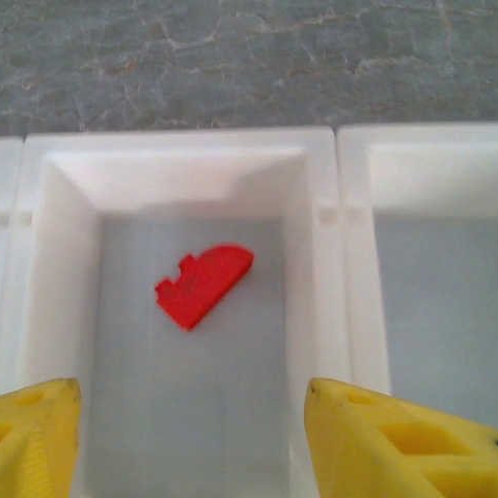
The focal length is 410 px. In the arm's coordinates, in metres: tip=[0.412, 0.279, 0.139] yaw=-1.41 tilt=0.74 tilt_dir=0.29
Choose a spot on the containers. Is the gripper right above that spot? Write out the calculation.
Containers: pixel (328, 218)
Going straight down, the gripper lands at: (221, 377)
Error right in the image ≈ 0.042 m
Error up in the image ≈ 0.055 m
Image right, in the arm's axes = (cos(yaw), sin(yaw)) = (cos(-1.41), sin(-1.41)) = (0.160, -0.987)
Image up, in the arm's axes = (-sin(yaw), cos(yaw)) = (0.987, 0.160)
Move = error right · image right + error up · image up = 0.042 · (0.160, -0.987) + 0.055 · (0.987, 0.160) = (0.061, -0.033) m
Goal = tip + move = (0.412, 0.279) + (0.061, -0.033) = (0.473, 0.246) m
Length of the move = √(0.061² + (-0.033)²) = 0.069 m
Lined up (within 0.02 m)? 0.069 ≥ 0.02, so no
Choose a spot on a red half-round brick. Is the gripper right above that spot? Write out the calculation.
Red half-round brick: pixel (205, 283)
Going straight down, the gripper lands at: (221, 377)
Error right in the image ≈ -0.004 m
Error up in the image ≈ 0.041 m
Image right, in the arm's axes = (cos(yaw), sin(yaw)) = (cos(-1.41), sin(-1.41)) = (0.160, -0.987)
Image up, in the arm's axes = (-sin(yaw), cos(yaw)) = (0.987, 0.160)
Move = error right · image right + error up · image up = -0.004 · (0.160, -0.987) + 0.041 · (0.987, 0.160) = (0.040, 0.011) m
Goal = tip + move = (0.412, 0.279) + (0.040, 0.011) = (0.452, 0.290) m
Length of the move = √(0.040² + 0.011²) = 0.041 m
Lined up (within 0.02 m)? 0.041 ≥ 0.02, so no
